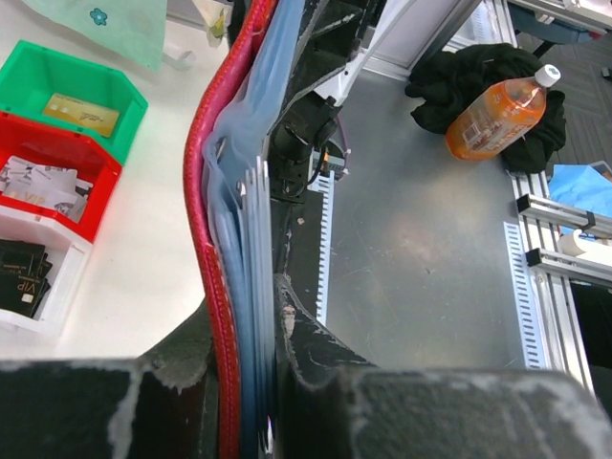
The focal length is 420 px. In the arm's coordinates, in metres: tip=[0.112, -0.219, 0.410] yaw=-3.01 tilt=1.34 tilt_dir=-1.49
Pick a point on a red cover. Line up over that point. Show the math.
Red cover: pixel (232, 71)
Spot straight below the gripper: (183, 387)
Error right in the image ~ -0.021 m, ignoring height (the point only appears right of the landing spot because of the viewpoint)
Error up in the image ~ 0.020 m
Image right, in the arm's axes = (cos(yaw), sin(yaw)) = (cos(-3.01), sin(-3.01)) = (-0.991, -0.131)
Image up, in the arm's axes = (-sin(yaw), cos(yaw)) = (0.131, -0.991)
Move = error right * image right + error up * image up = -0.021 * (-0.991, -0.131) + 0.020 * (0.131, -0.991) = (0.023, -0.017) m
Target = tip + move = (0.112, -0.219) + (0.023, -0.017) = (0.135, -0.236) m
Distance to move = sqrt(0.023**2 + (-0.017)**2) = 0.029 m
Lined up to begin with (within 0.02 m)? 0.029 >= 0.02, so no
